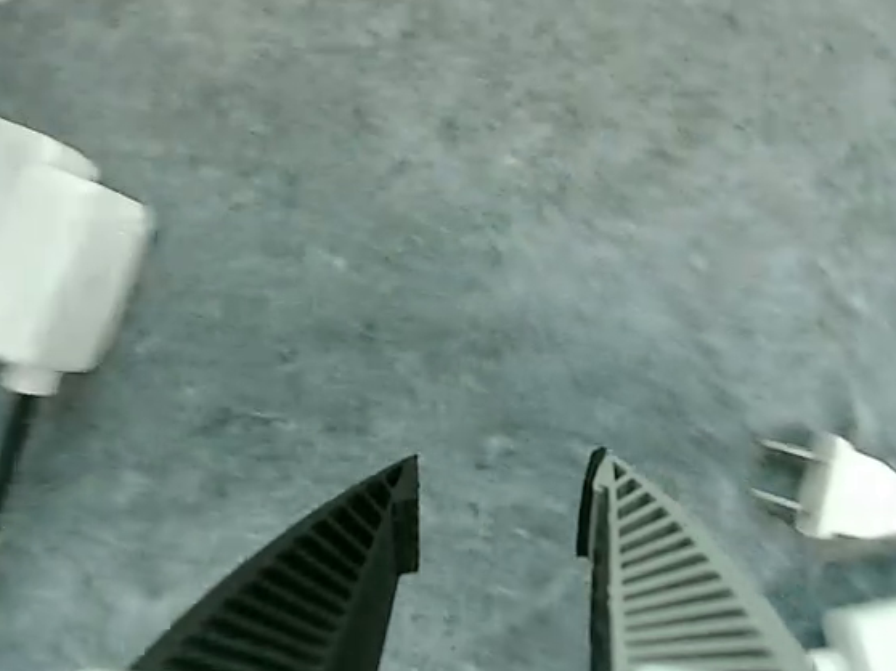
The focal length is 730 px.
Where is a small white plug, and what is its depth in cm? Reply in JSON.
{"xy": [855, 496], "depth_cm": 16.7}
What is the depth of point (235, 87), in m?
0.20
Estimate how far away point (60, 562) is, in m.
0.19
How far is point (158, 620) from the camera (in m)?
0.19
